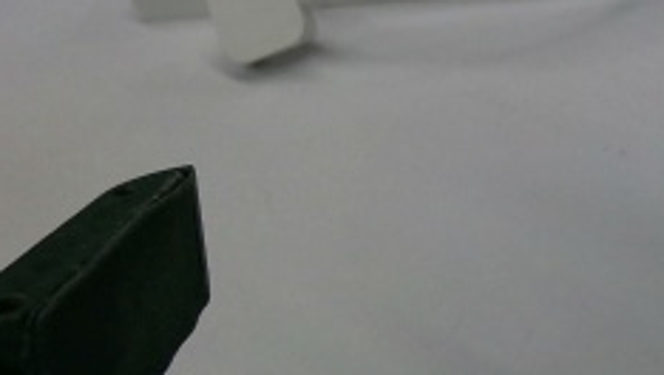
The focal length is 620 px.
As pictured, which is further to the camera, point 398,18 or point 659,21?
point 398,18

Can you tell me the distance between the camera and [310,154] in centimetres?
22.1

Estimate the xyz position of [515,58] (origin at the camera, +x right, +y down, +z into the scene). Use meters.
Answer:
(0.073, -0.052, 0.237)

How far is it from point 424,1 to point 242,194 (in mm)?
130

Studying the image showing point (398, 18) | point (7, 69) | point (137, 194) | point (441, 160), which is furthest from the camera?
point (7, 69)

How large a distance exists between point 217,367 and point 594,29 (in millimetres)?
190

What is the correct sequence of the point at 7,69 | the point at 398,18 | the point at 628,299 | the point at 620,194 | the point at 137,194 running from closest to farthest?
the point at 137,194, the point at 628,299, the point at 620,194, the point at 398,18, the point at 7,69

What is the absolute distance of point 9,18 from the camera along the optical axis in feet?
1.106

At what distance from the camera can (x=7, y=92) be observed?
0.938 feet

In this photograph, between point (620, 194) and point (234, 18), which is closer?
point (620, 194)

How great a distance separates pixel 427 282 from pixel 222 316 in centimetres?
5.8

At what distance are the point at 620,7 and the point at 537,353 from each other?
0.553 ft

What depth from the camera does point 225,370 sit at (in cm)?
16.9

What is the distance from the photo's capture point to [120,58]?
11.41 inches

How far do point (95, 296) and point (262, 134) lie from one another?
0.163 meters

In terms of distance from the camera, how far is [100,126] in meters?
0.256

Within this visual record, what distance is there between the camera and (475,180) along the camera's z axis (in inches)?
7.72

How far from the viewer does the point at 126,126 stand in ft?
0.829

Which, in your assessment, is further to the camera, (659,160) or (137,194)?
(659,160)

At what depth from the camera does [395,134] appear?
0.718ft

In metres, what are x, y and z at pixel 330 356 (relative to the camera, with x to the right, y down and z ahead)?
(0.000, 0.044, 0.165)

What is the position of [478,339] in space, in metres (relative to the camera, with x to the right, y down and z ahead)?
(0.038, 0.039, 0.158)

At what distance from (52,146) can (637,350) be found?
0.217 m
